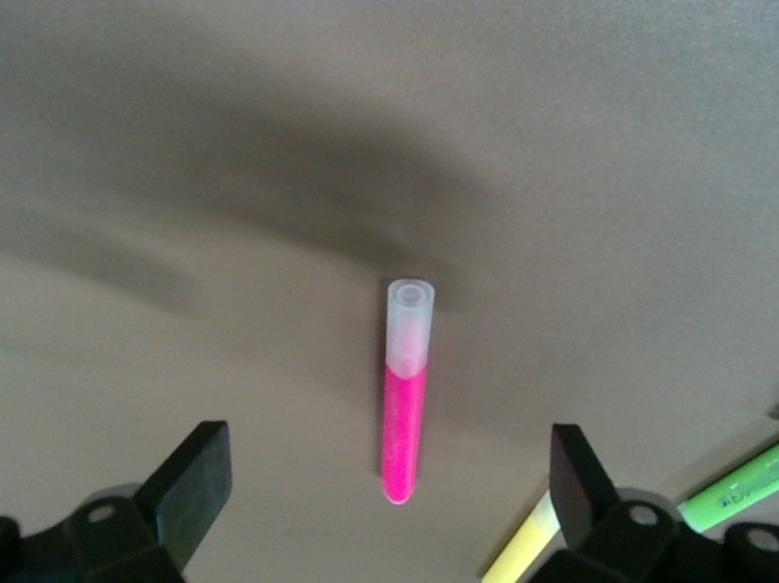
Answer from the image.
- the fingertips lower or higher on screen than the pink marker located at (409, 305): lower
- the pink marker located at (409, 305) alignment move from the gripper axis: right by 0.5cm; up by 4.3cm
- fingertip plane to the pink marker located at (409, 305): 2.0cm
